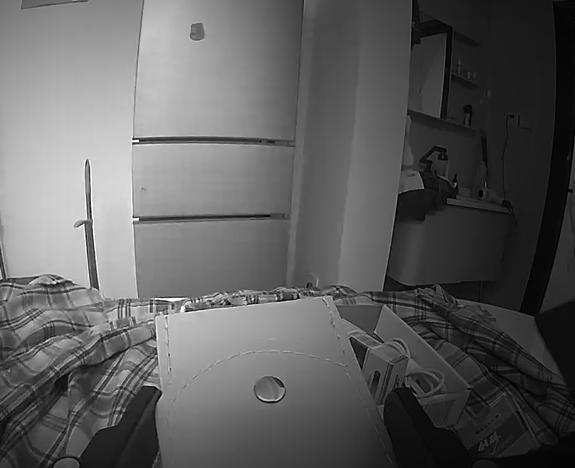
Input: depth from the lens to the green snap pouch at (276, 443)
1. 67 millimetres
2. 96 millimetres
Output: 2
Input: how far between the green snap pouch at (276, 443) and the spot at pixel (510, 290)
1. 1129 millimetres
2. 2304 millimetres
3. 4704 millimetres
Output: 2
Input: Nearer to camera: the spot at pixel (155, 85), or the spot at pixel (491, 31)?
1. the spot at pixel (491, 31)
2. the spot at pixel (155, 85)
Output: 2
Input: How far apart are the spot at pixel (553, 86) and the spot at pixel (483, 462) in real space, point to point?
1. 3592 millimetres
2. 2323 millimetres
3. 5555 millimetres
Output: 2
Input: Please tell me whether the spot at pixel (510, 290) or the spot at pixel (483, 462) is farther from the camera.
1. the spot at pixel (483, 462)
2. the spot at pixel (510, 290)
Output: 2
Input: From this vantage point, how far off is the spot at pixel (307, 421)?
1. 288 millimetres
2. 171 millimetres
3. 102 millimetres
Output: 3
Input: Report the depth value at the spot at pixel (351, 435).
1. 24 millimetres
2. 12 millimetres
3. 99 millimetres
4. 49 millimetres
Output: 3
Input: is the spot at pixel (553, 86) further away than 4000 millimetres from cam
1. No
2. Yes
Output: 1
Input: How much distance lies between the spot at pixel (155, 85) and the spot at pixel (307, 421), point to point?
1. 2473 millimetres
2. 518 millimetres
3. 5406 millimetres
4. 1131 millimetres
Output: 4
